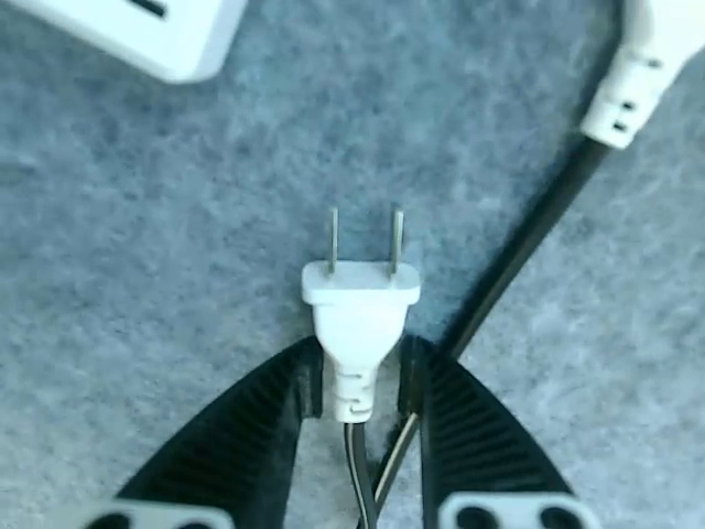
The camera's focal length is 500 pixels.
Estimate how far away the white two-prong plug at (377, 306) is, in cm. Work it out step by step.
True size ~ 2.3 cm
Endpoints: (314, 324), (419, 296)
Size in pixels = sqrt((419 - 314)**2 + (324 - 296)**2) = 109 px
Distance from the camera = focal length * true size / size in pixels = 500 * 2.3 / 109 = 10.6 cm
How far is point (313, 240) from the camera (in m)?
0.108
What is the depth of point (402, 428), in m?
0.131
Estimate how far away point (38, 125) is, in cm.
9.8
